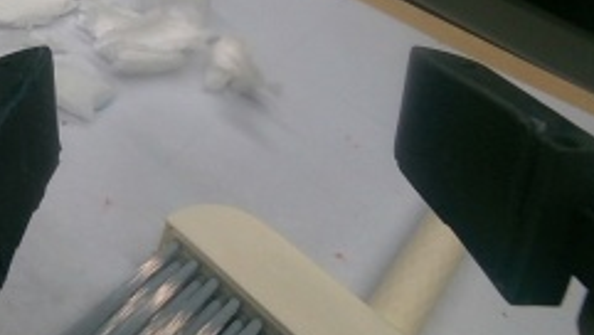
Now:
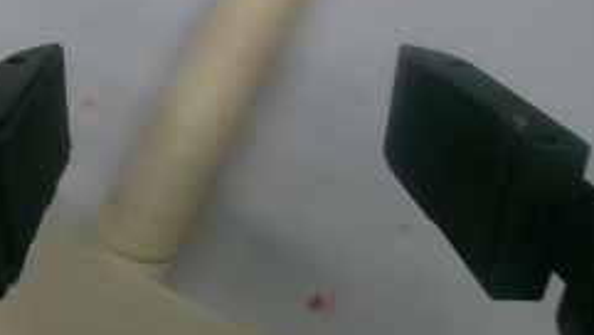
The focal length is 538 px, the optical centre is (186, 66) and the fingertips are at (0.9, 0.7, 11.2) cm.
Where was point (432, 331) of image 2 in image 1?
out of view
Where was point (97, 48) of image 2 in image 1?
[343, 227]
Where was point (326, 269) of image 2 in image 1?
out of view
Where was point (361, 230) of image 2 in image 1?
out of view
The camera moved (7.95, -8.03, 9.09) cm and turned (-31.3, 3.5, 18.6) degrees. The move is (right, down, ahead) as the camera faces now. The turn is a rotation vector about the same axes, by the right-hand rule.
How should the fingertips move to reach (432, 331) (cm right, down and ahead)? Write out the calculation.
Match in image 1: out of view, so can't triangulate
Depth ≈ 12.9 cm
Right of the camera = (x - centre x) · depth / focal length = (432 - 186) · 12.9 / 538 = 5.9 cm
Down from the camera = (y - centre y) · depth / focal length = (331 - 66) · 12.9 / 538 = 6.4 cm
From the fingertips = (right, down, depth) - fingertips = (5.9, 6.4, 12.9) - (0.9, 0.7, 11.2) = (5.0, 5.7, 1.7) cm
Between the fingers? no
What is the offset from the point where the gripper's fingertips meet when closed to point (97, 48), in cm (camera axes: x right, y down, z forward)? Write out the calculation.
Match in image 1: (343, 227)
Lens distortion: small
Without the rotation = (343, 227) rotated by (31.3, -3.5, -18.6) degrees = (304, -124)
Shift in x = 304 - 97 = 207 px
Pixels from centre = 304 - 186 = 118 px
Depth = (focal length · move right - pixels from centre · move ahead) / shift = (538 · 7.95 - 118 · 9.09) / 207 = (4277.1 - 1072.62) / 207 = 3204.48 / 207 = 15.5 cm
Right of the camera = (x - centre x) · depth / focal length = (97 - 186) · 15.5 / 538 = -2.6 cm
Down from the camera = (y - centre y) · depth / focal length = (48 - 66) · 15.5 / 538 = -0.5 cm
From the fingertips = (right, down, depth) - fingertips = (-2.6, -0.5, 15.5) - (0.9, 0.7, 11.2) = (-3.5, -1.2, 4.3) cm
Between the fingers? no
